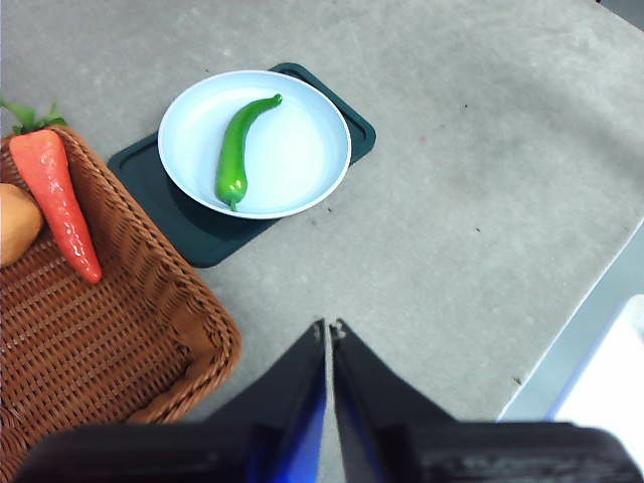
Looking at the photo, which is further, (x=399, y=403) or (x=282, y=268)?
(x=282, y=268)

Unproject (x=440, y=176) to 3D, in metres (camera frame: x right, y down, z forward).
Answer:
(0.129, -0.077, 0.534)

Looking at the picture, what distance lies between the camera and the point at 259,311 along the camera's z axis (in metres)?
0.426

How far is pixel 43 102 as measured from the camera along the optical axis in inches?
19.85

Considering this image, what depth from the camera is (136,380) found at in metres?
0.370

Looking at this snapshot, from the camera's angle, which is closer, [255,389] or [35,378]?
[255,389]

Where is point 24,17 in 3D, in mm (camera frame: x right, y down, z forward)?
(-375, -276, 559)

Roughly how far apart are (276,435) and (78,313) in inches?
15.01

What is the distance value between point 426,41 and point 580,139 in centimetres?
24.5

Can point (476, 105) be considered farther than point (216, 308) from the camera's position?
Yes

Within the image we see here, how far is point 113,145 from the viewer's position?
19.30 inches

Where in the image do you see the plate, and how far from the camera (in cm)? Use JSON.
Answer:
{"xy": [302, 181], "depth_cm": 49.7}

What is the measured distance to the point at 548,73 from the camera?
25.49 inches

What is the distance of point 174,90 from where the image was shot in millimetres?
540

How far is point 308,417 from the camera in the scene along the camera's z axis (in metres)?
0.096

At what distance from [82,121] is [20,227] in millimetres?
172

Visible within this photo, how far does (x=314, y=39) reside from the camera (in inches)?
24.18

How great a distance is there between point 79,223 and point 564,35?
0.709m
